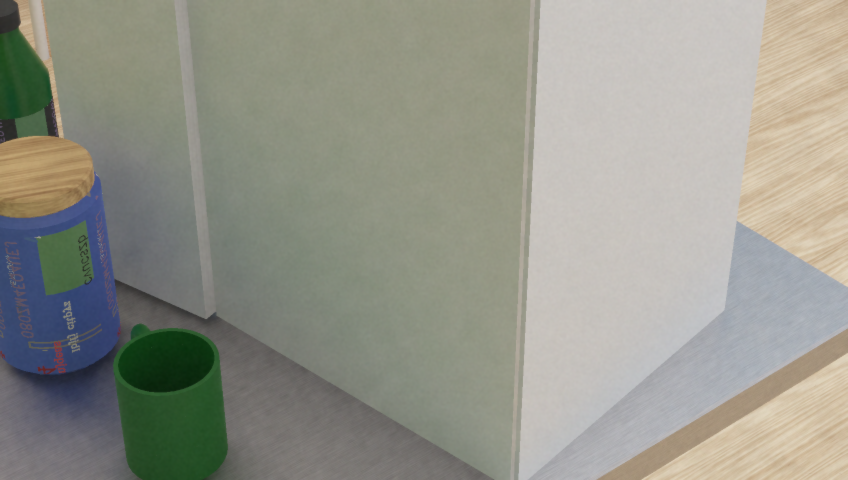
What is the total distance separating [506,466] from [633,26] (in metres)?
0.289

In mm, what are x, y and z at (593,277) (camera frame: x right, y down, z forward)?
(103, 23, 989)

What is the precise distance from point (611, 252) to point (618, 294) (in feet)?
0.135

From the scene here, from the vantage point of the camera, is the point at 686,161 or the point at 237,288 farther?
the point at 237,288

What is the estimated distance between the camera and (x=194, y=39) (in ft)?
3.382

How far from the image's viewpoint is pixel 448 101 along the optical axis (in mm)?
897

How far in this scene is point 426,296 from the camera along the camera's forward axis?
38.96 inches

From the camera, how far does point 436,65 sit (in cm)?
89.1

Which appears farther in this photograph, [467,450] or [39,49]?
[39,49]

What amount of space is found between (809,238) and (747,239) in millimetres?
1129

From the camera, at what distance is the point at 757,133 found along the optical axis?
255.9cm

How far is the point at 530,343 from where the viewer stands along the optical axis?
3.146 ft

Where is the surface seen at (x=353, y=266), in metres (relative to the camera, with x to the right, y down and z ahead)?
(-0.045, 0.017, 1.026)

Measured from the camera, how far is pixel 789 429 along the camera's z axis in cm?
199.8

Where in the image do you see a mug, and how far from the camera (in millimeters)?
(174, 419), 991 millimeters

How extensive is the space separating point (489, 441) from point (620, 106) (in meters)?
0.230

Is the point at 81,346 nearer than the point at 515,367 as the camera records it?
No

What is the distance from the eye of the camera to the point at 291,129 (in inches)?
39.57
